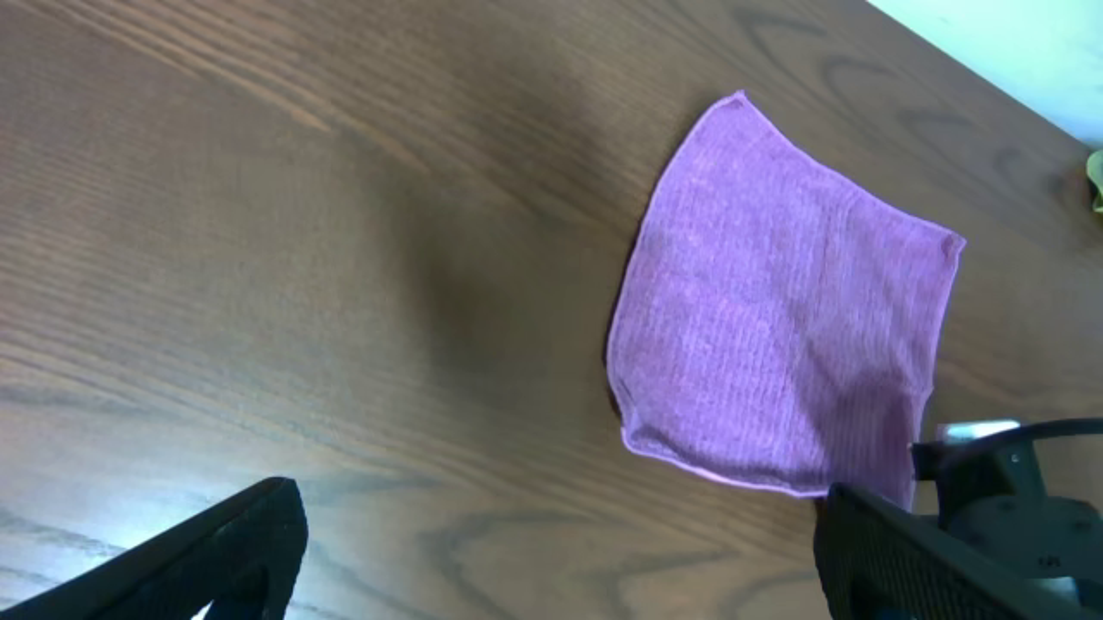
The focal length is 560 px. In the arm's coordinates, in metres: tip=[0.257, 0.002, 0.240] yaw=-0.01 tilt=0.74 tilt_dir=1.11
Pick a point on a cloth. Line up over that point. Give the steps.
Cloth: at (790, 278)
Where the gripper would land: (391, 447)
Error right in the image ≈ 0.299 m
Error up in the image ≈ 0.132 m
Image right, in the arm's axes = (cos(yaw), sin(yaw)) = (cos(-0.01), sin(-0.01)) = (1.000, -0.010)
Image up, in the arm's axes = (-sin(yaw), cos(yaw)) = (0.010, 1.000)
Move = error right × image right + error up × image up = 0.299 × (1.000, -0.010) + 0.132 × (0.010, 1.000) = (0.300, 0.129) m
Goal = tip + move = (0.257, 0.002) + (0.300, 0.129) = (0.557, 0.131) m
Length of the move = √(0.300² + 0.129²) = 0.327 m
Lined up already (within 0.02 m)? 0.327 ≥ 0.02, so no
